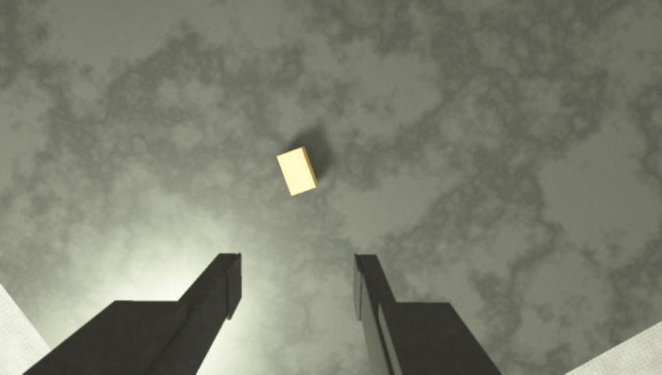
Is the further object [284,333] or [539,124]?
[284,333]

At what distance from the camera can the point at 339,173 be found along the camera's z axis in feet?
1.196

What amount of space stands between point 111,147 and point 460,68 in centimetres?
32.3

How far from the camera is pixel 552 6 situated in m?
0.343

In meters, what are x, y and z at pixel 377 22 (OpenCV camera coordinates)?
(0.040, -0.144, 0.347)

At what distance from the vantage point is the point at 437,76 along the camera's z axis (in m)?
0.352

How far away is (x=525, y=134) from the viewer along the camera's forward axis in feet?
1.174

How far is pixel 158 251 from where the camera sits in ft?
1.236

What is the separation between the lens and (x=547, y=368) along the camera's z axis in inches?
15.25

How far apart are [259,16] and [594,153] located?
322 millimetres

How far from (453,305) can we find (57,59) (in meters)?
0.426

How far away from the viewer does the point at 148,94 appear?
0.357 meters

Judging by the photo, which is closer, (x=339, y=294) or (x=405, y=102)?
(x=405, y=102)

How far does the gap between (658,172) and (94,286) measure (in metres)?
0.535

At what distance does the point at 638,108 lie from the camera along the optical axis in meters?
0.354

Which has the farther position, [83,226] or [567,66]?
[83,226]

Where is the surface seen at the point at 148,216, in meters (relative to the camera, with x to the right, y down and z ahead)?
(-0.170, 0.027, 0.372)

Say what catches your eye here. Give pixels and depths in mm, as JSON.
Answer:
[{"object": "block", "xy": [297, 170], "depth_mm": 337}]
